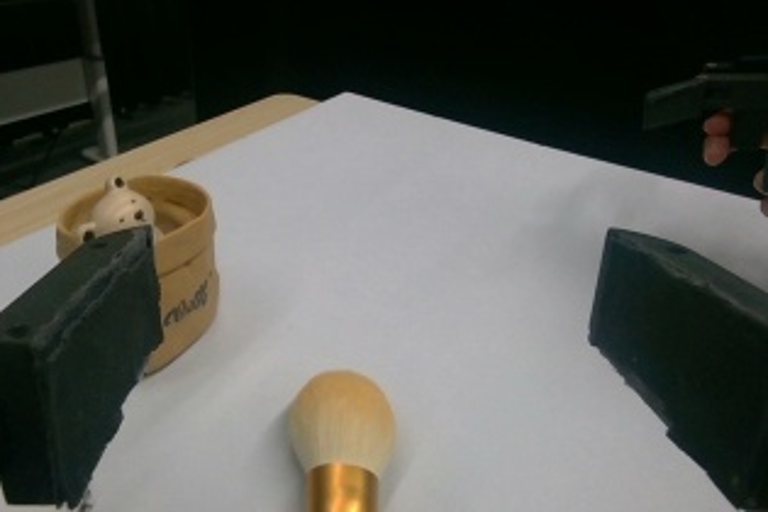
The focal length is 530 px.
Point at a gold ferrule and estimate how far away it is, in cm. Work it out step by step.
Position in the image: (342, 483)
Endpoints: (308, 487), (376, 487)
Span in pixels = 376 - 308 = 68 px
True span ≈ 2.7 cm
Distance from the camera = focal length × true span / span in pixels = 530 × 2.7 / 68 = 21.0 cm
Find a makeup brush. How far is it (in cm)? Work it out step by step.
Position in the image: (342, 415)
Endpoints: (291, 441), (393, 441)
Span in pixels = 393 - 291 = 102 px
True span ≈ 4.4 cm
Distance from the camera = focal length × true span / span in pixels = 530 × 4.4 / 102 = 22.9 cm
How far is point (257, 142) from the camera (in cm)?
53.4
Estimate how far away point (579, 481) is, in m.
0.242
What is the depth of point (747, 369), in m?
0.071
